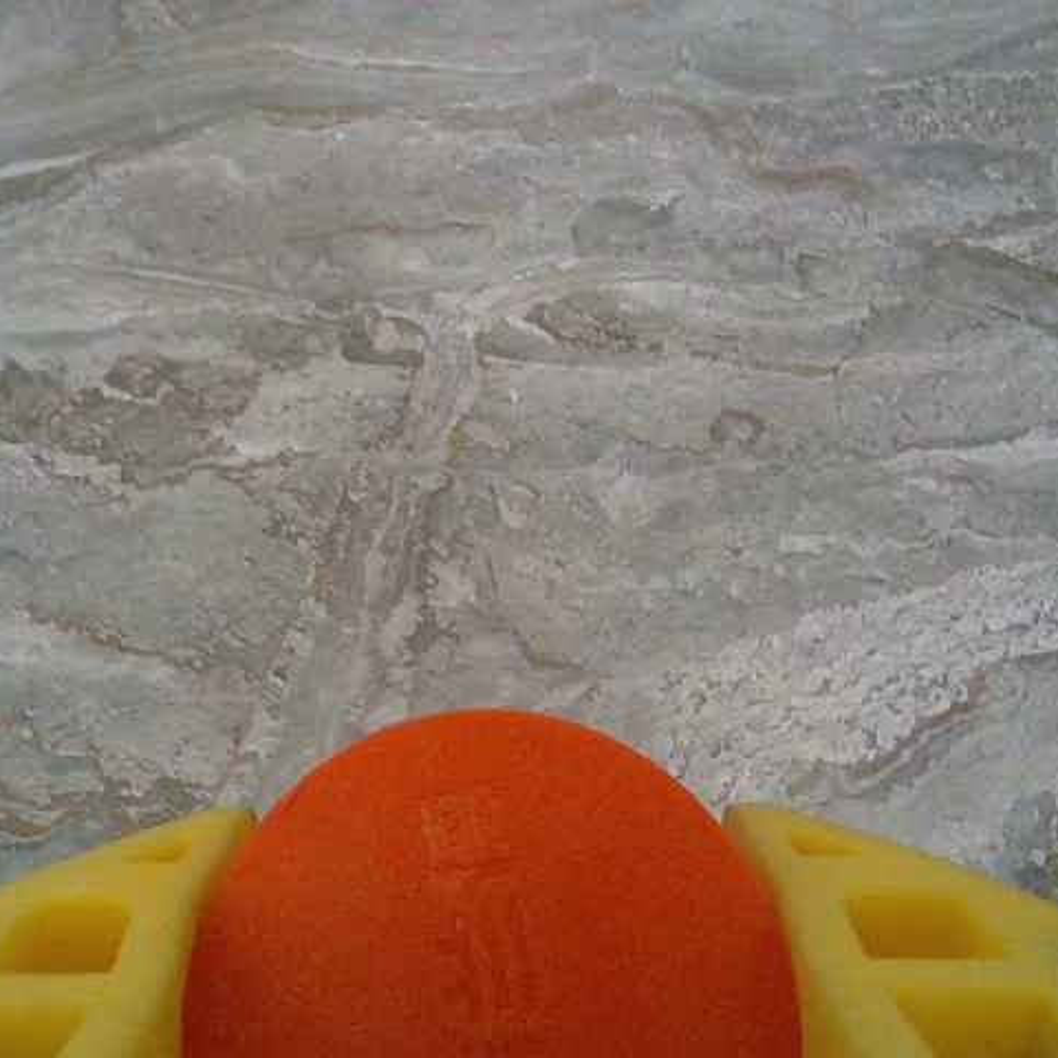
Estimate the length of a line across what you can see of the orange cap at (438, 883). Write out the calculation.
Physical size ≈ 4.6 cm
Edges: (221, 883), (759, 883)
Size in pixels = 759 - 221 = 538 px
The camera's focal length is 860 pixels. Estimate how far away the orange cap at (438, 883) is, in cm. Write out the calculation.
Distance from the camera = focal length · physical size / size in pixels = 860 · 4.6 / 538 = 7.4 cm
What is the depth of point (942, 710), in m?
0.197
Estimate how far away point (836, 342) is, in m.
0.238
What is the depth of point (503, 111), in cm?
28.8
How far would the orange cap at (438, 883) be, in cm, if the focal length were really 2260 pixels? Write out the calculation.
Distance from the camera = focal length · physical size / size in pixels = 2260 · 4.6 / 538 = 19.3 cm
